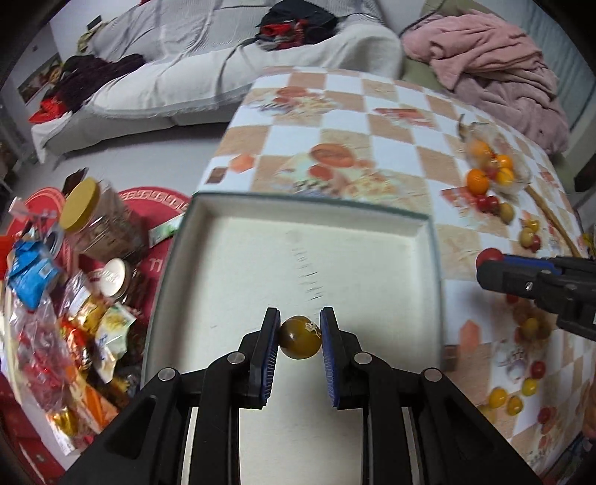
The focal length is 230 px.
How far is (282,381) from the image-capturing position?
0.498 ft

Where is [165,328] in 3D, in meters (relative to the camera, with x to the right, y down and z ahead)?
(-0.098, 0.054, 0.140)

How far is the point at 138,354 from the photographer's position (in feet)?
0.945

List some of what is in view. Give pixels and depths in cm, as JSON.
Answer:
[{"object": "sofa", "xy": [179, 75], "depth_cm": 63.6}, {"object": "red fruit", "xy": [489, 256], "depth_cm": 11.1}, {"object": "small olive-green fruit", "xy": [300, 342], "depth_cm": 10.6}, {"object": "shallow box", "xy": [238, 239], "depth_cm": 20.1}]

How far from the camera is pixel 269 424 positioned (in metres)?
0.137

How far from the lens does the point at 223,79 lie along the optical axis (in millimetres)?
651

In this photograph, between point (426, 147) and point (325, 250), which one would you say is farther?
point (426, 147)

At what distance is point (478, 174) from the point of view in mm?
212

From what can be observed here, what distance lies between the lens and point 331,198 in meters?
0.182

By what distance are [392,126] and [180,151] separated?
114.7cm

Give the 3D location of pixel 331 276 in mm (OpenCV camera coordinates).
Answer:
(25, 17, 186)

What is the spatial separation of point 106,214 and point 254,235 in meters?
0.314

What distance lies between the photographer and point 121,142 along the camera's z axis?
3.732ft

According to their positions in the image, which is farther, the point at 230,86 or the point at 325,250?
the point at 230,86

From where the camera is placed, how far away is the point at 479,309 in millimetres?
175

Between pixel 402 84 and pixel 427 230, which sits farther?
pixel 402 84

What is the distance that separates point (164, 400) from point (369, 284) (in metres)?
0.167

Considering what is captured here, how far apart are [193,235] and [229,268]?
41 millimetres
